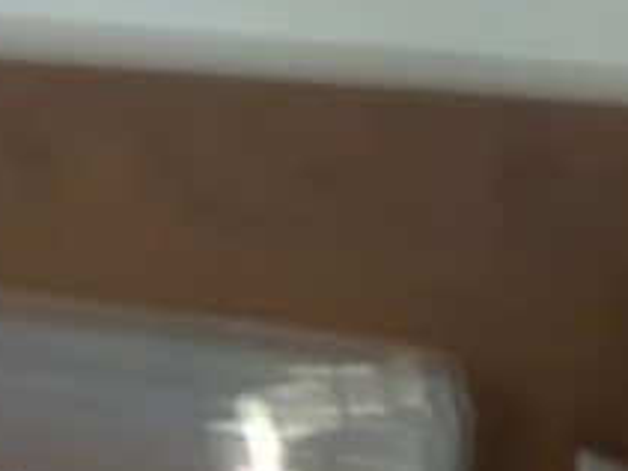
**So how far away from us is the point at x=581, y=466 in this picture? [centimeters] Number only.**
45.0

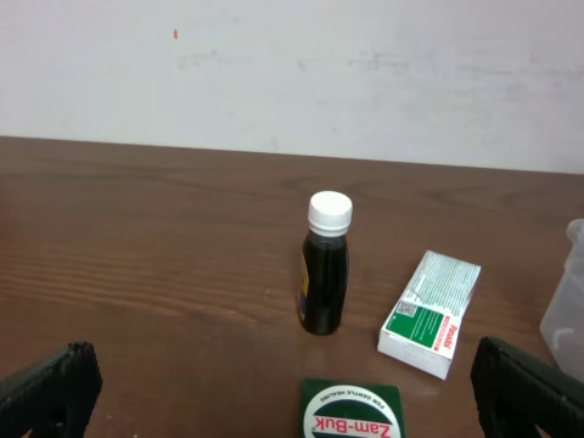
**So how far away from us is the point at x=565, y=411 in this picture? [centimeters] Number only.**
6.7

